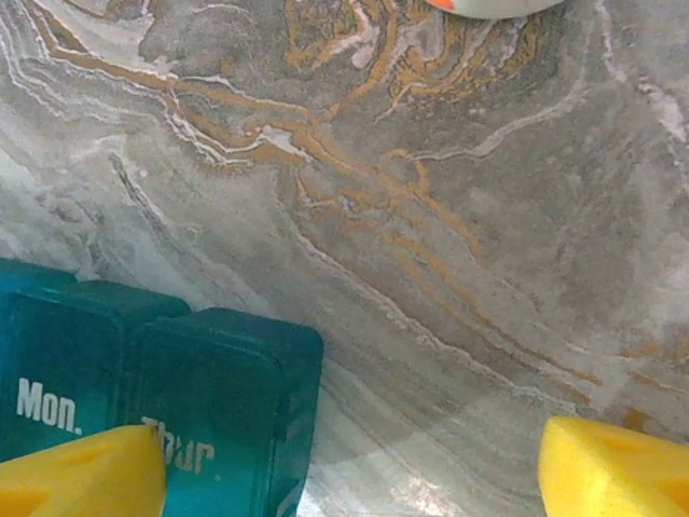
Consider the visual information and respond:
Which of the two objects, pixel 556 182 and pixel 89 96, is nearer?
pixel 556 182

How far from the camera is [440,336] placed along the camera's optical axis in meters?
0.103

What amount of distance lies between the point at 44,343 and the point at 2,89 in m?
0.066

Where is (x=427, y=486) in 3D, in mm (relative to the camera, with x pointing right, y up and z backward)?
(15, -42, -107)

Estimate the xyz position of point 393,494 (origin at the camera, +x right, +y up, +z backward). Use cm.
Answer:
(0.9, -4.4, -10.9)

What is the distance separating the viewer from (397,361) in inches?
4.18

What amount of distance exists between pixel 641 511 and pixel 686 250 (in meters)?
0.043

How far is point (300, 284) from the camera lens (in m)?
0.111

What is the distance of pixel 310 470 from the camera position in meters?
0.114

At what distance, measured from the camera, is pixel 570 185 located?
94 mm

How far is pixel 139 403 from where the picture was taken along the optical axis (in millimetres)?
99

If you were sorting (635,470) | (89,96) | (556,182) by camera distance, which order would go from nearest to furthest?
(635,470) → (556,182) → (89,96)

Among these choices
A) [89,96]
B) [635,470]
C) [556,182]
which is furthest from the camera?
[89,96]

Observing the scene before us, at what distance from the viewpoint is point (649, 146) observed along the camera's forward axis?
0.294 feet

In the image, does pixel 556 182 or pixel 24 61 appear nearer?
pixel 556 182

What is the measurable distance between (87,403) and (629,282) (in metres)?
0.094

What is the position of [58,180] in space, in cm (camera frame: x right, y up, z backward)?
(-6.4, 1.7, -12.8)

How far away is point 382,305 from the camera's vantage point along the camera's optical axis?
0.106 metres

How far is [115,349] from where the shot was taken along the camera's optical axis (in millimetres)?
100

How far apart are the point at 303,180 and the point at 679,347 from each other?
7.0 cm

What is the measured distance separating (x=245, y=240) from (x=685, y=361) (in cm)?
7.9

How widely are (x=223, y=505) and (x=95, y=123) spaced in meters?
0.082

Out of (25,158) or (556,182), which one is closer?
(556,182)
